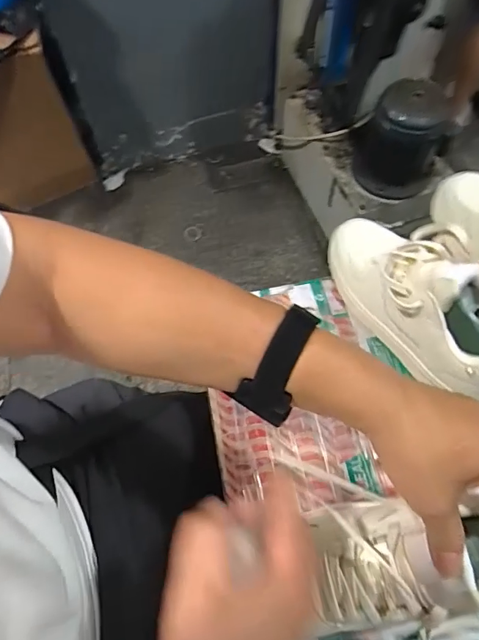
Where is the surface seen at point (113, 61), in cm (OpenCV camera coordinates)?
(-35.8, -73.6, 127.3)

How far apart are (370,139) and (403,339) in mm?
908

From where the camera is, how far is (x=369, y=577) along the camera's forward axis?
0.342 meters

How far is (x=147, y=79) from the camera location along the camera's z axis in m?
1.335

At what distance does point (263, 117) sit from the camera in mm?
1535

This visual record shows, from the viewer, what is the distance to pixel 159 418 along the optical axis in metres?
0.525

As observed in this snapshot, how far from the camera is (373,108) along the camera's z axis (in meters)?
1.154

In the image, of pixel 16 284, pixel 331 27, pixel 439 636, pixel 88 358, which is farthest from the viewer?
pixel 331 27

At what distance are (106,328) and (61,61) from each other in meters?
1.271

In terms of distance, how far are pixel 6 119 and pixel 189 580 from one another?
3.486 ft

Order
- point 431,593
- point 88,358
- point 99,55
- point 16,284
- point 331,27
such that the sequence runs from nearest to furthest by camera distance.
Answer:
point 16,284 → point 88,358 → point 431,593 → point 331,27 → point 99,55

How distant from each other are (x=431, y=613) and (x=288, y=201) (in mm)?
1322

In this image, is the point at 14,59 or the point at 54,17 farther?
the point at 54,17

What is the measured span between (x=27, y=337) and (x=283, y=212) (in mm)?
1305

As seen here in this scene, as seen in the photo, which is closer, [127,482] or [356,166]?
[127,482]

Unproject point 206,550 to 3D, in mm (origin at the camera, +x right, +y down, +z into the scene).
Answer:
(-19, 128, 248)

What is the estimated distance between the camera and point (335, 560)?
1.174 ft

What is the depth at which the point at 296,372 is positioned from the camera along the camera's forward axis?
284 mm

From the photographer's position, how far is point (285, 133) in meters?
1.456

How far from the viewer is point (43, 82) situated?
3.250 ft

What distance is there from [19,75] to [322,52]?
27.36 inches

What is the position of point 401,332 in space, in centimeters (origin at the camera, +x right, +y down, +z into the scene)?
(17.2, 1.3, 47.4)

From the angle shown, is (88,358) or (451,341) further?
(451,341)
